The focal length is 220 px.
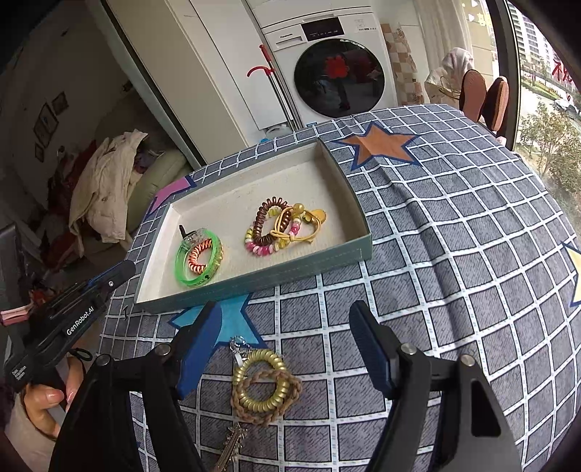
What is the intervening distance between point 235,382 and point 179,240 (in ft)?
0.820

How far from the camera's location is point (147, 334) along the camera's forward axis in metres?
0.246

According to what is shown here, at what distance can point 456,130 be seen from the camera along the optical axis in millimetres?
269

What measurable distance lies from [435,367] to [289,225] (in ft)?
0.715

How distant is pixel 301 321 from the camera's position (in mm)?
192

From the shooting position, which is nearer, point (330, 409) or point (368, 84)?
point (330, 409)

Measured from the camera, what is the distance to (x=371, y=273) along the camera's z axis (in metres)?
0.194

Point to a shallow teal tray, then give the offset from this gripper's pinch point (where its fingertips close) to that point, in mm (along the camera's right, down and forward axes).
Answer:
[359,250], offset (65, -34, 60)

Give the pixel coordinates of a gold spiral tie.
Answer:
(259, 385)

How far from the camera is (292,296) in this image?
0.209 meters

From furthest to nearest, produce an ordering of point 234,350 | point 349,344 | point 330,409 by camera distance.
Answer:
point 234,350
point 349,344
point 330,409

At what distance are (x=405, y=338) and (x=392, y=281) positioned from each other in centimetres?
5.3

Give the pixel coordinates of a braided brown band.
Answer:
(290, 395)

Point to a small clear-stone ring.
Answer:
(238, 345)

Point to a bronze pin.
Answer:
[228, 450]

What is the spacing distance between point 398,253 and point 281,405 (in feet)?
0.558

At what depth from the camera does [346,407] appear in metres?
0.133

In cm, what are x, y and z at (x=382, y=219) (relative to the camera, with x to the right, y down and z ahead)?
(10.6, -3.1, 22.3)

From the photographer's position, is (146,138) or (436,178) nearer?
(436,178)

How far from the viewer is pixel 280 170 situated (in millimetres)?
347

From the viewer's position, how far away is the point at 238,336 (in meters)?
0.197

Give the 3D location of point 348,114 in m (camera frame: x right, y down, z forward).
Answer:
(0.370, -0.767, 1.076)
